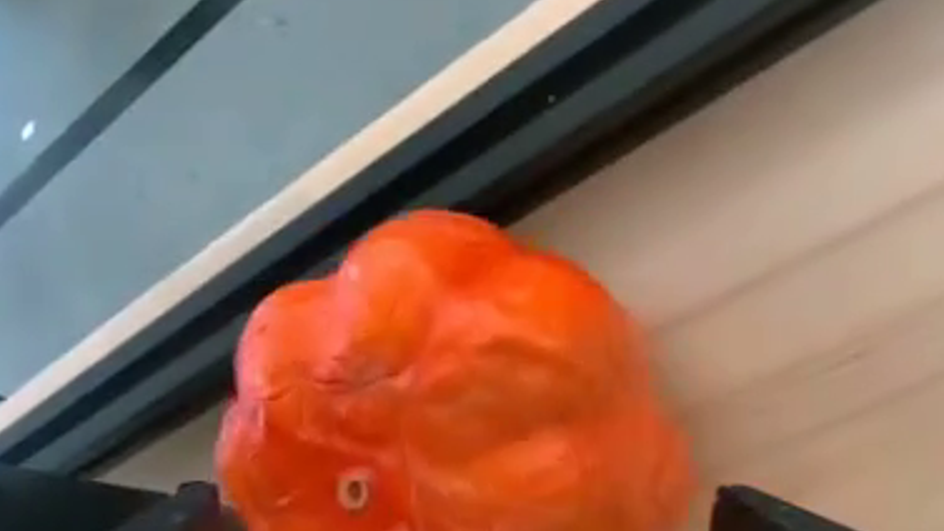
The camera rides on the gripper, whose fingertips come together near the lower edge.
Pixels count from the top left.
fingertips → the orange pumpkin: 7 millimeters
